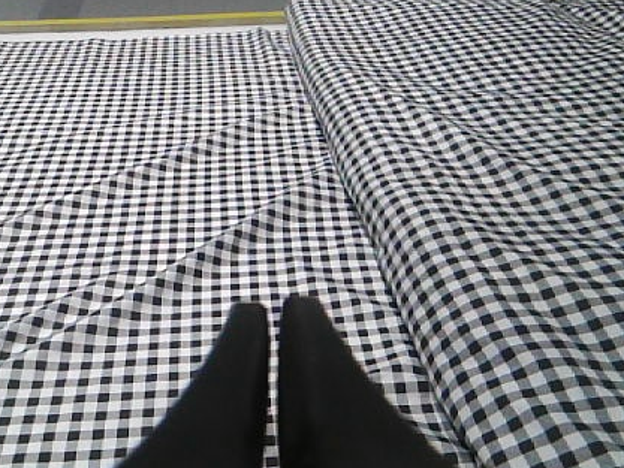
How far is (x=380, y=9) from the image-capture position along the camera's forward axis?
133.3 centimetres

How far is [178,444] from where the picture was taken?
0.254ft

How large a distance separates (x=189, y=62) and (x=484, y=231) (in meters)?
0.774

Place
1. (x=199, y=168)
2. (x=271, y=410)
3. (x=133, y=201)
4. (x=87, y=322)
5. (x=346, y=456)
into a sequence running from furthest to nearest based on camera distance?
(x=199, y=168) > (x=133, y=201) > (x=87, y=322) > (x=271, y=410) > (x=346, y=456)

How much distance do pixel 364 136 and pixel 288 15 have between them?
535 mm

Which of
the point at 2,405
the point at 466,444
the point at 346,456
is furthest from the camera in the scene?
the point at 2,405

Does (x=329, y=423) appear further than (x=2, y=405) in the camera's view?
No

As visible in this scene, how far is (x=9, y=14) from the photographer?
308.9cm

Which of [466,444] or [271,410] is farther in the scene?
[466,444]

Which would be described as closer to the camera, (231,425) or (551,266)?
(231,425)

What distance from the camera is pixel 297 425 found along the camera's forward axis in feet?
0.305

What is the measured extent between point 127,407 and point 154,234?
0.266 meters

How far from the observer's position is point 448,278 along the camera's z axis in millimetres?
704

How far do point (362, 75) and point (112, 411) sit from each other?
0.629m

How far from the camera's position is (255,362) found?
0.097 meters

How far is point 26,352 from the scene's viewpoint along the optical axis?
0.724m

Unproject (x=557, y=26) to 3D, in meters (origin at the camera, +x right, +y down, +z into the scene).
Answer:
(0.395, -0.336, 1.192)

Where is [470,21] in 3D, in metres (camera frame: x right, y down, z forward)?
(0.268, -0.359, 1.238)

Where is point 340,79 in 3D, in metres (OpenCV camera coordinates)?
(0.043, -0.229, 1.086)

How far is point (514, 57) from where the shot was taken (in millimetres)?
1110

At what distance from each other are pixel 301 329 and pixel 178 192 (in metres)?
0.886

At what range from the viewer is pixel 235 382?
90 mm

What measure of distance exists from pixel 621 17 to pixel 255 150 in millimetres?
764
